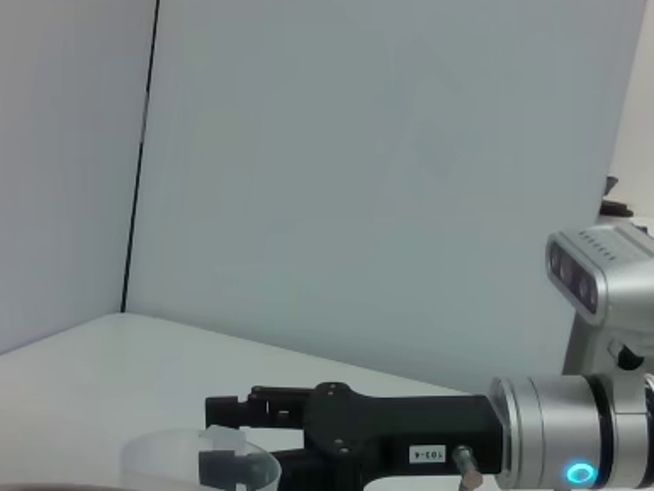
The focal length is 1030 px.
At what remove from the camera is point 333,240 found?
92.0 cm

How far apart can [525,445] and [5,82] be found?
43.5 cm

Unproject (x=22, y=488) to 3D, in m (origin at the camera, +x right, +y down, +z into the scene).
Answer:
(-0.113, 0.090, 0.375)

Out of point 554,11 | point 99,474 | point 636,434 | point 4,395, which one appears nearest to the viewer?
point 636,434

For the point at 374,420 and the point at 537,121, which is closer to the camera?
the point at 374,420

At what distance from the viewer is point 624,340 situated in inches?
18.97

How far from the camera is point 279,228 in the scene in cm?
92.8

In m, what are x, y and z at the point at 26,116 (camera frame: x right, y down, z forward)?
(-0.217, -0.094, 0.743)

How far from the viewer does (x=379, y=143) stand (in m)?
0.898

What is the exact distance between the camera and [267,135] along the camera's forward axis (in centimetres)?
91.7

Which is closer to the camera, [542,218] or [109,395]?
[109,395]

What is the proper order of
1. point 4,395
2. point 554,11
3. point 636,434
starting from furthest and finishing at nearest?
point 554,11 → point 4,395 → point 636,434

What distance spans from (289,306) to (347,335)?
0.192 feet

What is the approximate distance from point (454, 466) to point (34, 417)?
30.0 centimetres

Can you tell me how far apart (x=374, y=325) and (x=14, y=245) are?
32.7 centimetres

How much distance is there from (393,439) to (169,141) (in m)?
0.505

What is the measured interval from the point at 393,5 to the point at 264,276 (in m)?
0.258

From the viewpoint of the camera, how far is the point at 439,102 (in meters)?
0.883

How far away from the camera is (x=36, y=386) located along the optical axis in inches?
28.48

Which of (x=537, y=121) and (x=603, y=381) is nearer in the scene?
(x=603, y=381)

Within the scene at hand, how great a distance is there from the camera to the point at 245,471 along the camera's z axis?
0.477 meters

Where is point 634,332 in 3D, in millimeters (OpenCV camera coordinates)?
(137, 39, 476)

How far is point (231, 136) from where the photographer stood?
0.924 m
